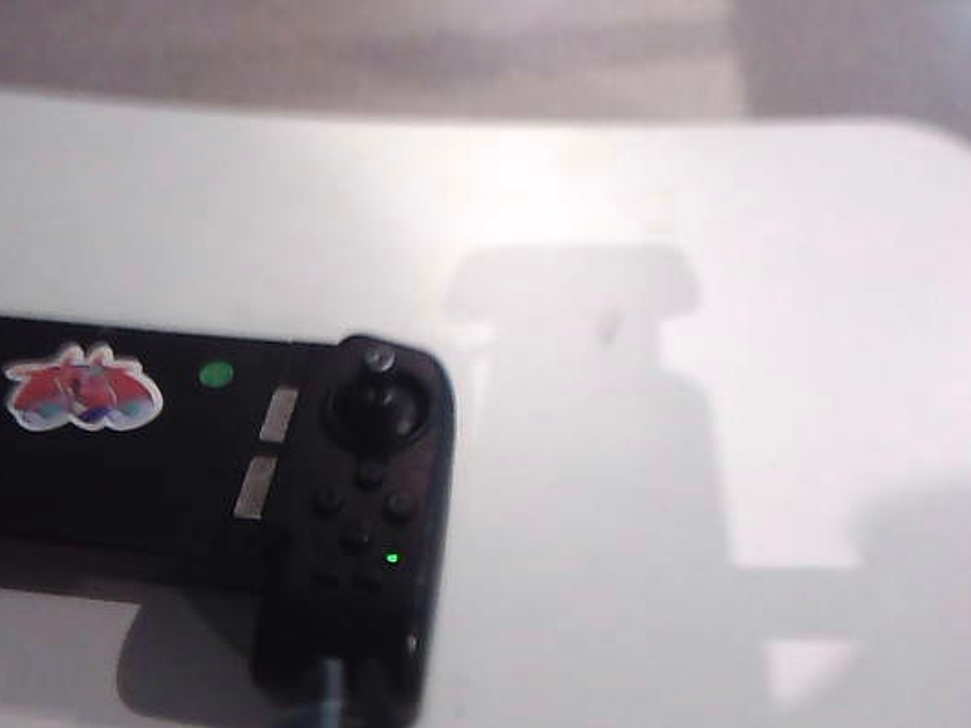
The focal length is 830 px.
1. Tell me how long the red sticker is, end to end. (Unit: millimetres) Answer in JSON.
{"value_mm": 43}
